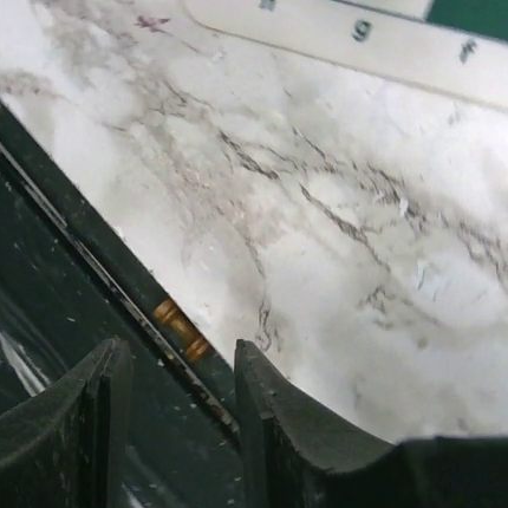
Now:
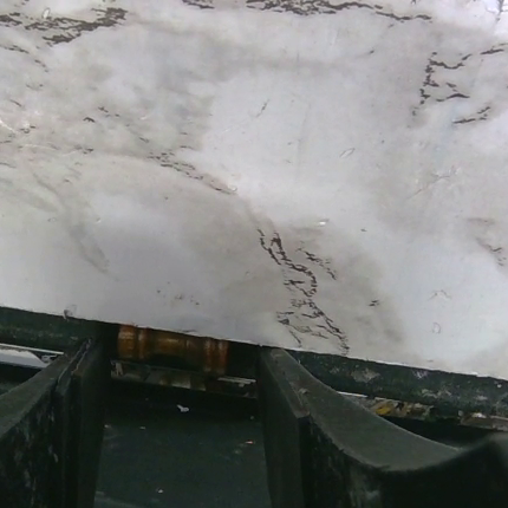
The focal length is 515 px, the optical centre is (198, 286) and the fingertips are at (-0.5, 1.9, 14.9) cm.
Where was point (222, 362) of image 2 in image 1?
[198, 353]
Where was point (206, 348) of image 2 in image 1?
[195, 342]
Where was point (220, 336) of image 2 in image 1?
[209, 338]
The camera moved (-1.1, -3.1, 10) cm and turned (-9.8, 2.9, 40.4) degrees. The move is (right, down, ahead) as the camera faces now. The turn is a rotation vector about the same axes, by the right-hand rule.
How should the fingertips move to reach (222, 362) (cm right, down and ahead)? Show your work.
Same point in image 1: (198, 353)
Lens distortion: small
With the camera's turn undone = (198, 353) rotated by (9.8, -2.9, -40.4) degrees = (187, 265)
Disparity in y = 265 - 362 = -97 px
Pixels from centre = 265 - 286 = -21 px
Depth = (focal length · move down - pixels from centre · move ahead) / disparity = (515 · (-3.1) - (-21) · 10) / (-97) = (-1596.5 - (-210)) / (-97) = -1386.5 / (-97) = 14.3 cm
Right of the camera = (x - centre x) · depth / focal length = (222 - 198) · 14.3 / 515 = 0.7 cm
Down from the camera = (y - centre y) · depth / focal length = (362 - 286) · 14.3 / 515 = 2.1 cm
From the fingertips = (right, down, depth) - fingertips = (0.7, 2.1, 14.3) - (-0.5, 1.9, 14.9) = (1.2, 0.2, -0.6) cm
Is that point where the fingertips would close? yes
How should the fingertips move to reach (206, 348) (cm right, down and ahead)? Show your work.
Same point in image 1: (195, 342)
Lens distortion: small
With the camera's turn undone = (195, 342) rotated by (9.8, -2.9, -40.4) degrees = (178, 258)
Disparity in y = 258 - 348 = -90 px
Pixels from centre = 258 - 286 = -28 px
Depth = (focal length · move down - pixels from centre · move ahead) / disparity = (515 · (-3.1) - (-28) · 10) / (-90) = (-1596.5 - (-280)) / (-90) = -1316.5 / (-90) = 14.6 cm
Right of the camera = (x - centre x) · depth / focal length = (206 - 198) · 14.6 / 515 = 0.2 cm
Down from the camera = (y - centre y) · depth / focal length = (348 - 286) · 14.6 / 515 = 1.8 cm
From the fingertips = (right, down, depth) - fingertips = (0.2, 1.8, 14.6) - (-0.5, 1.9, 14.9) = (0.7, -0.1, -0.3) cm
Is that point where the fingertips would close? yes
